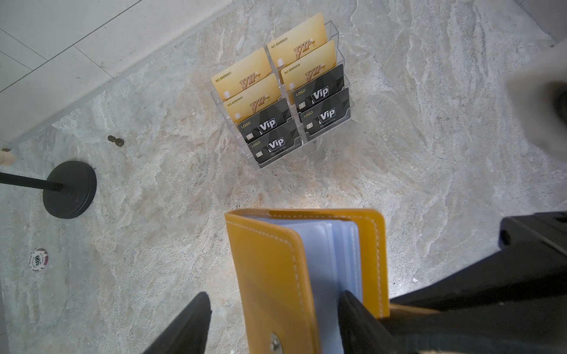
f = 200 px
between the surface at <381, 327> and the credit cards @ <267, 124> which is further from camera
The credit cards @ <267, 124>.
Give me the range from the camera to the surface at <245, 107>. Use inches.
~11.8 in.
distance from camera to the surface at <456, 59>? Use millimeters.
~340 mm.
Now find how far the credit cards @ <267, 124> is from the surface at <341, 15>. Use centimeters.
~27.0 cm.
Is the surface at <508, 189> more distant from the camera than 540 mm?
No.
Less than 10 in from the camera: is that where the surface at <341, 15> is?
No.
